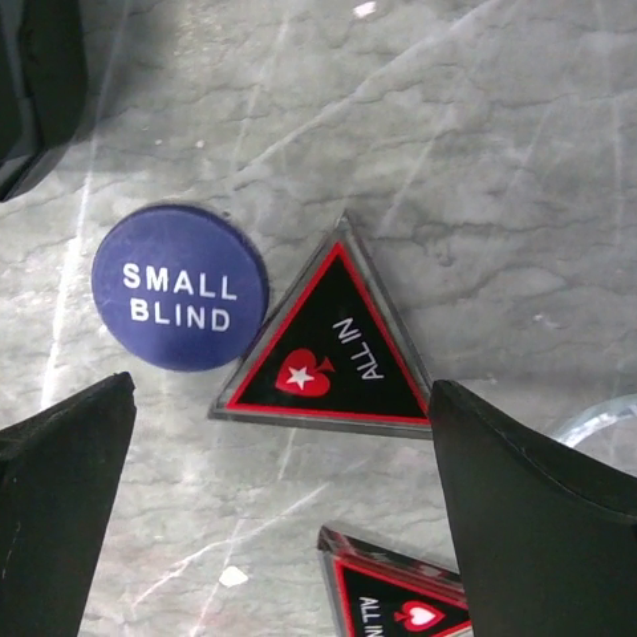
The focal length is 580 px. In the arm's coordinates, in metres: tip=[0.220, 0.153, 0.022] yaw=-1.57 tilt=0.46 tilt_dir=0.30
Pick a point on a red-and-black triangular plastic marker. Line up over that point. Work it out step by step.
Red-and-black triangular plastic marker: pixel (327, 374)
Spot straight below the gripper: (287, 363)
Gap right in the picture ≈ 0.011 m
Gap up in the picture ≈ -0.003 m
Picture right, in the arm's axes = (cos(yaw), sin(yaw)) = (cos(-1.57), sin(-1.57)) = (0.001, -1.000)
Picture up, in the arm's axes = (-sin(yaw), cos(yaw)) = (1.000, 0.001)
Move = gap right * picture right + gap up * picture up = 0.011 * (0.001, -1.000) + (-0.003) * (1.000, 0.001) = (-0.003, -0.011) m
Goal = tip + move = (0.220, 0.153) + (-0.003, -0.011) = (0.217, 0.142) m
Distance to move = sqrt((-0.003)^2 + (-0.011)^2) = 0.011 m
Already lined up (within 0.02 m)? 0.011 < 0.02, so yes
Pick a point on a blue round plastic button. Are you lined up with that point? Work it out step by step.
Blue round plastic button: pixel (179, 275)
Spot straight below the gripper: (287, 363)
Gap right in the picture ≈ -0.028 m
Gap up in the picture ≈ 0.025 m
Picture right, in the arm's axes = (cos(yaw), sin(yaw)) = (cos(-1.57), sin(-1.57)) = (0.001, -1.000)
Picture up, in the arm's axes = (-sin(yaw), cos(yaw)) = (1.000, 0.001)
Move = gap right * picture right + gap up * picture up = -0.028 * (0.001, -1.000) + 0.025 * (1.000, 0.001) = (0.025, 0.028) m
Goal = tip + move = (0.220, 0.153) + (0.025, 0.028) = (0.245, 0.181) m
Distance to move = sqrt(0.025^2 + 0.028^2) = 0.038 m
Lined up (within 0.02 m)? 0.038 >= 0.02, so no
